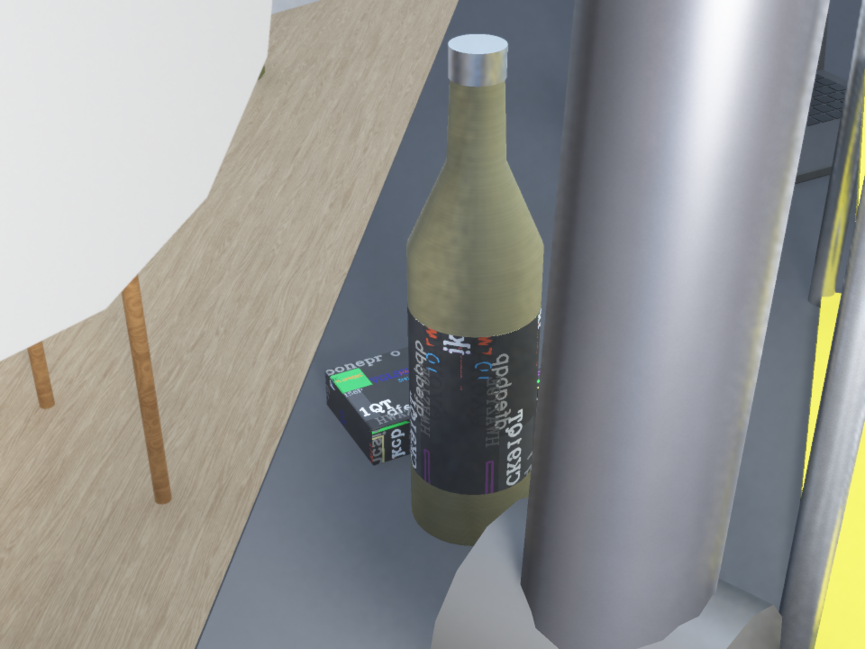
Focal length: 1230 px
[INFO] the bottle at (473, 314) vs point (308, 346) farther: Point (308, 346).
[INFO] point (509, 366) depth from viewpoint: 0.68 m.
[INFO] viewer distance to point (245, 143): 3.30 m.
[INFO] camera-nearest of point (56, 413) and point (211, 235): Point (56, 413).
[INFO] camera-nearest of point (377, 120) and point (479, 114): Point (479, 114).
